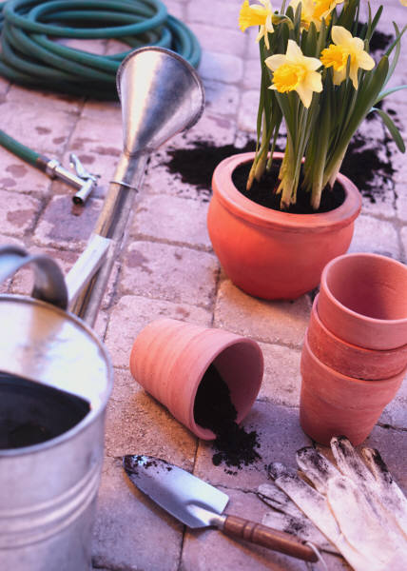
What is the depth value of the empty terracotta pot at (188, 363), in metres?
About 1.226 m from the camera.

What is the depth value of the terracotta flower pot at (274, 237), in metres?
About 1.414 m from the camera.

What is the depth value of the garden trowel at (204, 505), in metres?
About 1.166 m from the camera.

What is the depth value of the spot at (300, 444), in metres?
About 1.291 m from the camera.

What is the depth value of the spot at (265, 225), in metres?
About 1.401 m from the camera.

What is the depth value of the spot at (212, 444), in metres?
About 1.269 m from the camera.

